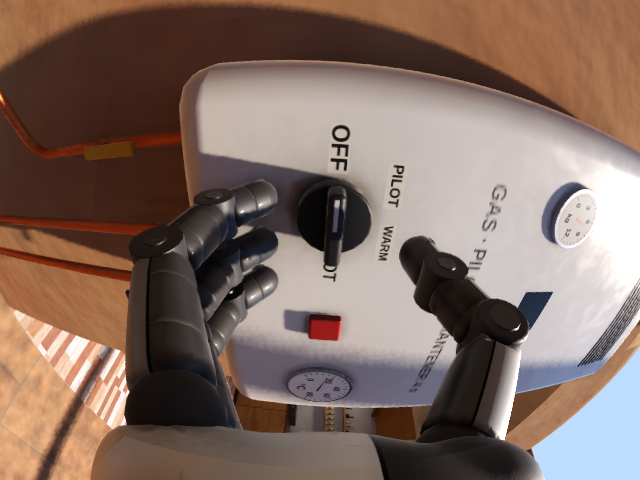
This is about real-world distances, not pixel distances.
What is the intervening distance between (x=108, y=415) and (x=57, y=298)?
1207mm

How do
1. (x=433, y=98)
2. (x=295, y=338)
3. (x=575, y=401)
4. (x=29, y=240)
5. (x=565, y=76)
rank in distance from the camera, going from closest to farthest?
(x=433, y=98) → (x=295, y=338) → (x=565, y=76) → (x=29, y=240) → (x=575, y=401)

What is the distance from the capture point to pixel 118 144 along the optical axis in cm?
24.2

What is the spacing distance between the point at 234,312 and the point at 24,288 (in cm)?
97.9

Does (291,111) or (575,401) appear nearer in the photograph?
(291,111)

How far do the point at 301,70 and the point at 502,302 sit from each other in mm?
142

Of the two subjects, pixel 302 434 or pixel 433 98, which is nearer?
pixel 302 434

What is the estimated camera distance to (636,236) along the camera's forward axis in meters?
0.157

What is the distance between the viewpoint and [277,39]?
0.274 m

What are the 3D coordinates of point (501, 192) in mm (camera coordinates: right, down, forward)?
(111, -29, 152)

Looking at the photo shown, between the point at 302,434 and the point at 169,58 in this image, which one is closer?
the point at 302,434

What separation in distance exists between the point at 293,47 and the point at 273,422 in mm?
4268

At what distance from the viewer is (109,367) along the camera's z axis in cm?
126.5

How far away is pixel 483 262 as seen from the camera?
17.9cm

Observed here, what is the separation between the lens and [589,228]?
0.154 meters

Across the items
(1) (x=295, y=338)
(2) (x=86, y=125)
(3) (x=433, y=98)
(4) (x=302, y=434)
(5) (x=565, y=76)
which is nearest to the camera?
(4) (x=302, y=434)

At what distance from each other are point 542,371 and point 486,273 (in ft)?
0.731

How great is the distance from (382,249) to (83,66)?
1.582ft

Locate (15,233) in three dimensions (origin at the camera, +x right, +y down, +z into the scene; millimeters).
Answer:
(-772, -16, 442)

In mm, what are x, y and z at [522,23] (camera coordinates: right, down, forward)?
(258, -275, 230)

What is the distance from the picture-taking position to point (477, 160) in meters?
0.144

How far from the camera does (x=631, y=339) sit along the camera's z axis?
22.29 inches

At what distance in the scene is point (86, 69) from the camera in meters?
0.277
